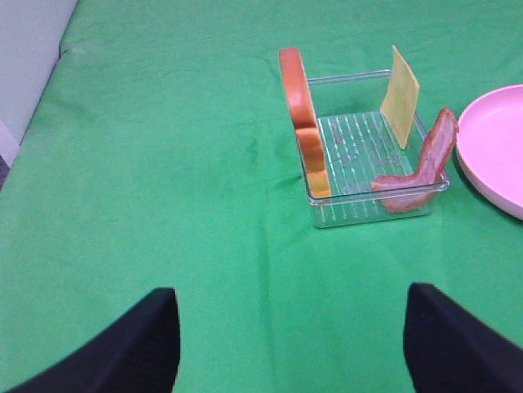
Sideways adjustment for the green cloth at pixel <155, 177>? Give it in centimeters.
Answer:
The left-right offset of the green cloth at pixel <155, 177> with respect to the end effector is 14.5 cm left.
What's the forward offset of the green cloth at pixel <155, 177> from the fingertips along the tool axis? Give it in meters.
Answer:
Projected onto the approach axis, the distance from the fingertips to the green cloth at pixel <155, 177> comes to 0.379 m.
